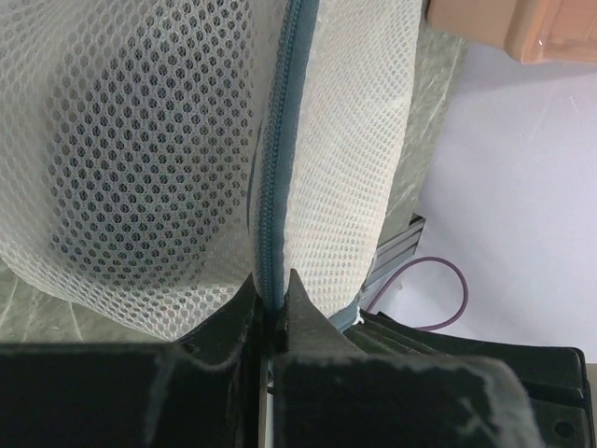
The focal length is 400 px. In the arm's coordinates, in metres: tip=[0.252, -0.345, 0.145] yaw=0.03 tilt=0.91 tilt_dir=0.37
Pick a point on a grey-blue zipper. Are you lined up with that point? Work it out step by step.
Grey-blue zipper: at (270, 219)
Spot straight below the gripper: (97, 167)
Gap right in the picture ≈ -0.014 m (as if seen from straight overhead; perspective puts the point's pixel right of the landing spot)
Gap up in the picture ≈ 0.035 m (as if seen from straight overhead; perspective puts the point's pixel below the landing spot)
Picture right, in the arm's axes = (cos(yaw), sin(yaw)) = (cos(0.03), sin(0.03)) = (1.000, 0.030)
Picture up, in the arm's axes = (-sin(yaw), cos(yaw)) = (-0.030, 1.000)
Move = gap right × picture right + gap up × picture up = -0.014 × (1.000, 0.030) + 0.035 × (-0.030, 1.000) = (-0.015, 0.035) m
Goal = tip + move = (0.252, -0.345) + (-0.015, 0.035) = (0.237, -0.310) m
Length of the move = √((-0.015)² + 0.035²) = 0.038 m
Lined up (within 0.02 m)? 0.038 ≥ 0.02, so no
